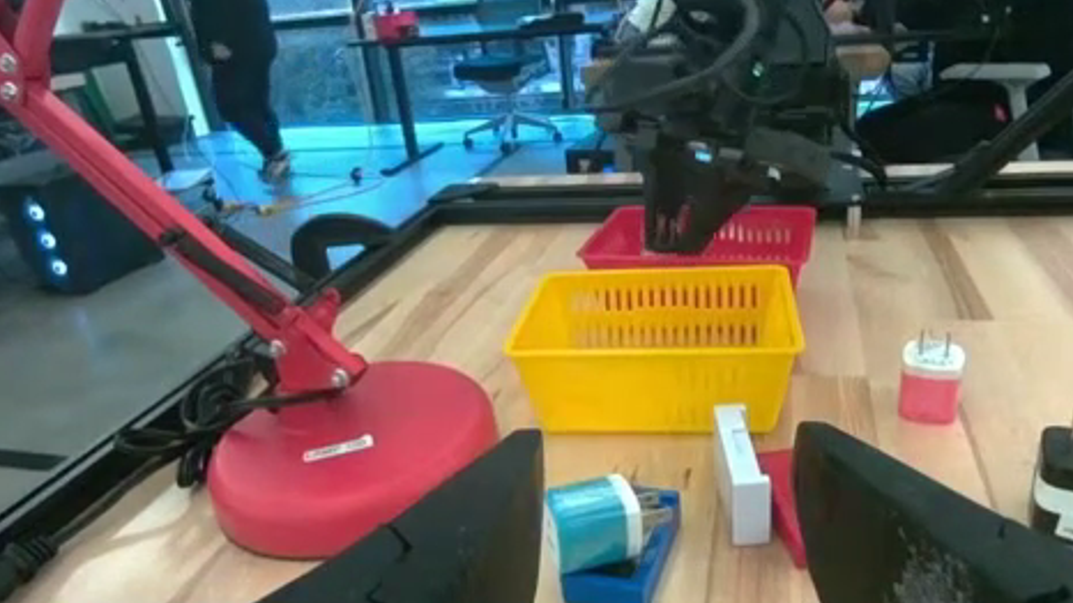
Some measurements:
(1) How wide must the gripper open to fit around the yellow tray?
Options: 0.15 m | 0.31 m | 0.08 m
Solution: 0.15 m
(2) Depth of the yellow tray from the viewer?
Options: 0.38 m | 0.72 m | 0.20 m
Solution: 0.38 m
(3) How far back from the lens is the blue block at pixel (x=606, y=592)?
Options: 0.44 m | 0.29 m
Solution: 0.29 m
